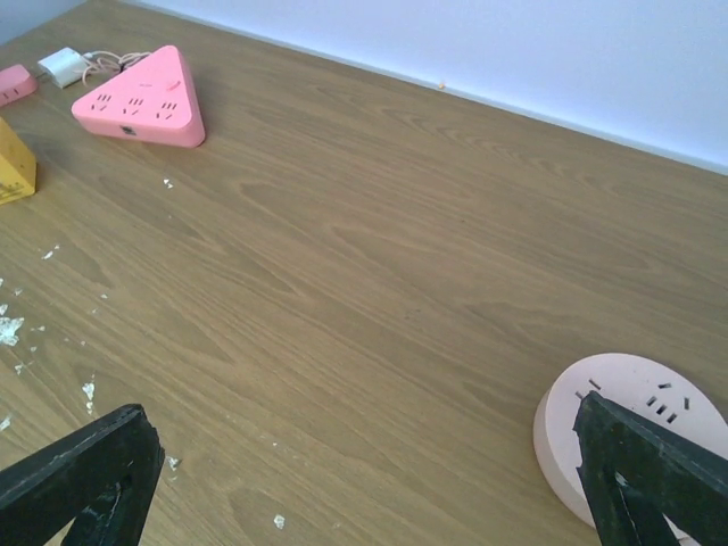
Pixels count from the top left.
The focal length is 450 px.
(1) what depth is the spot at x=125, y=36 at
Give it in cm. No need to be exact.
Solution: approximately 64 cm
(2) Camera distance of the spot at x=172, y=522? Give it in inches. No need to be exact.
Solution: approximately 10 in
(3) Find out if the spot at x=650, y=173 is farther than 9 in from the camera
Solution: yes
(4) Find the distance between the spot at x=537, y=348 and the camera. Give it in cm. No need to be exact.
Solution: approximately 31 cm
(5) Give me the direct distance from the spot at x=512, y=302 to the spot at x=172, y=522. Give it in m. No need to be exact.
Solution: approximately 0.27 m
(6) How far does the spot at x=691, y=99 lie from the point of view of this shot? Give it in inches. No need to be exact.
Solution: approximately 15 in
